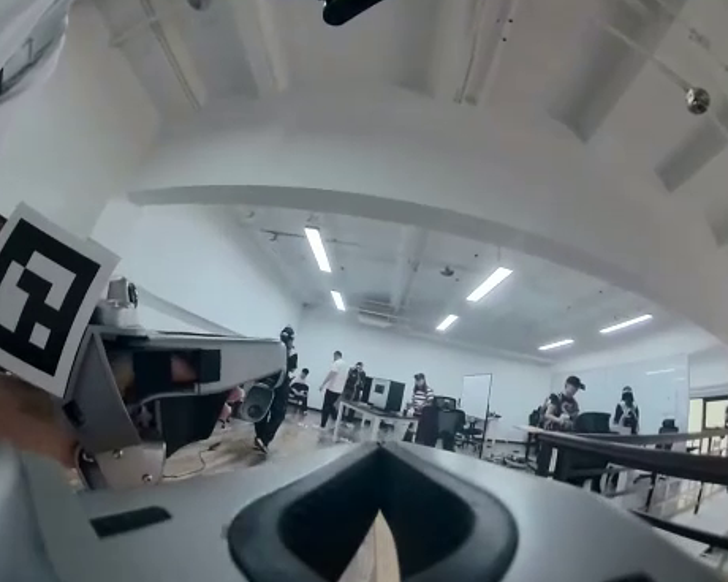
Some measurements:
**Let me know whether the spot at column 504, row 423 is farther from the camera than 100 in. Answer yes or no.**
yes

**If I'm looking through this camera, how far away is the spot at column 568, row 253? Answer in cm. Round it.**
Its depth is about 131 cm.

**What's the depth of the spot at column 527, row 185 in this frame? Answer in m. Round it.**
It's roughly 1.41 m from the lens.

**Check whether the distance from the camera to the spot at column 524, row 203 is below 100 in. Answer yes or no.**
yes

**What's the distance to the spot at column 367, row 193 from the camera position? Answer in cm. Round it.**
141 cm or so.

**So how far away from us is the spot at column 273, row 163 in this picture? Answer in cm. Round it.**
It's about 156 cm away.

